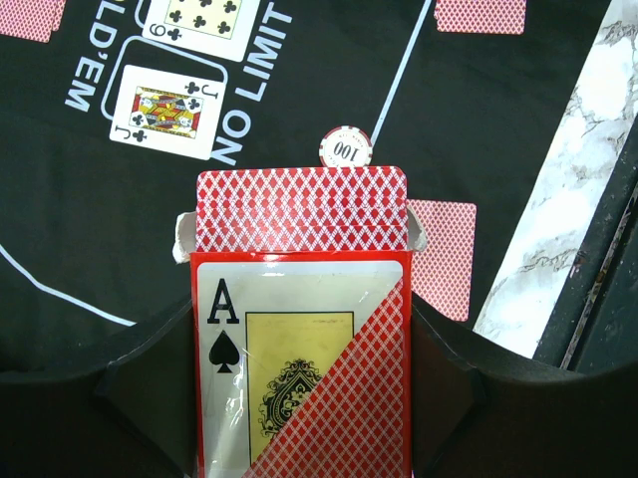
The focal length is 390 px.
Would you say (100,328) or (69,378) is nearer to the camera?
(69,378)

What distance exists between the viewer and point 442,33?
11.44 inches

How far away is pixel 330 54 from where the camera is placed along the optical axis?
0.981 feet

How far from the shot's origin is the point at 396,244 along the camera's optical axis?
0.112 m

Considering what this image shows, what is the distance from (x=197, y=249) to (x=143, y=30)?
286 millimetres

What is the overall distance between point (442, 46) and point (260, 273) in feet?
0.856

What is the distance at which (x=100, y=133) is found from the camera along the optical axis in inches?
12.52

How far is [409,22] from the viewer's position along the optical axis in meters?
0.293

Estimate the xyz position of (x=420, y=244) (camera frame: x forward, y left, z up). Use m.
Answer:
(0.114, -0.028, 0.000)

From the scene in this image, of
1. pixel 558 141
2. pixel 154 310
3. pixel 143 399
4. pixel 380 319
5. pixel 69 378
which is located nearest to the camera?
pixel 69 378

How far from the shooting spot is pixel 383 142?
0.969ft

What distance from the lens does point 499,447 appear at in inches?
2.37

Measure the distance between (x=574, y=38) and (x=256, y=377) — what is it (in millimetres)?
324

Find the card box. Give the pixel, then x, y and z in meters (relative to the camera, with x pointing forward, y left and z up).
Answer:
(299, 274), at (0.111, 0.006, -0.009)

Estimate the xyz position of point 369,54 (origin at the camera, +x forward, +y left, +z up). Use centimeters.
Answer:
(29.6, -3.6, 14.4)

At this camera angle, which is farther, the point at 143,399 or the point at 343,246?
the point at 343,246

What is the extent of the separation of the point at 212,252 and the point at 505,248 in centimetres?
24.1

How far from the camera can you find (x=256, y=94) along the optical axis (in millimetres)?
305
